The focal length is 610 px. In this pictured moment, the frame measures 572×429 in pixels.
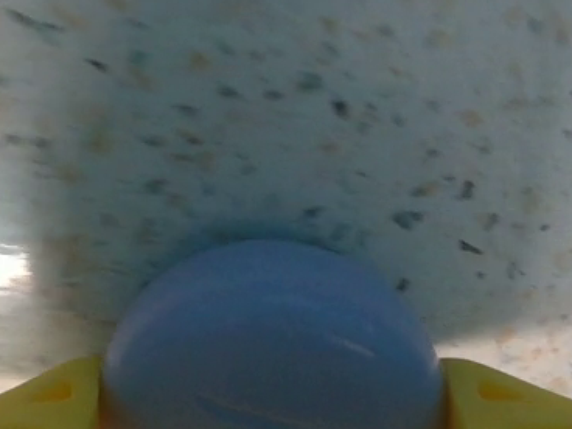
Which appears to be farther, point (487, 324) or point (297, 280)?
point (487, 324)

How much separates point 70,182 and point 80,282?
1.7cm

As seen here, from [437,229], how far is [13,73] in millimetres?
66

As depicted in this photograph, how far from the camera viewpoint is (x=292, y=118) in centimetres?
8.6

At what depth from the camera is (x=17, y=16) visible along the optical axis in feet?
0.248

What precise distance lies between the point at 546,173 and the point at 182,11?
0.194 feet

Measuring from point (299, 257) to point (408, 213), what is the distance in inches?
0.81

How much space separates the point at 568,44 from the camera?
0.085 metres

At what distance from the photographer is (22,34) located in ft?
0.252

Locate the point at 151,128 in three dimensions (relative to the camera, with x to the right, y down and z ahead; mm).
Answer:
(-19, -12, 84)

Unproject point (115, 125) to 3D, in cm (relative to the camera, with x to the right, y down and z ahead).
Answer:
(-2.4, -1.2, 8.3)

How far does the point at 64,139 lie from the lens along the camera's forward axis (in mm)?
83

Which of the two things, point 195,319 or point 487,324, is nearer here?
point 195,319

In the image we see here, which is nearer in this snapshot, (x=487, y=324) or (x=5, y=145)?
(x=5, y=145)

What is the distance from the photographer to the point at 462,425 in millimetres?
79

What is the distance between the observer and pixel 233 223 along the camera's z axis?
92mm

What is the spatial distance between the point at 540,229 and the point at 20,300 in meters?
0.082

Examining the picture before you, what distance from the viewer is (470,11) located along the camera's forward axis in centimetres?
8.1

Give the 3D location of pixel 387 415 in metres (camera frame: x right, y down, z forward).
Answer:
(0.013, 0.027, 0.083)

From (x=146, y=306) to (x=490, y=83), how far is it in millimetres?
57

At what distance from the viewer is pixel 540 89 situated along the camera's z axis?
0.087m
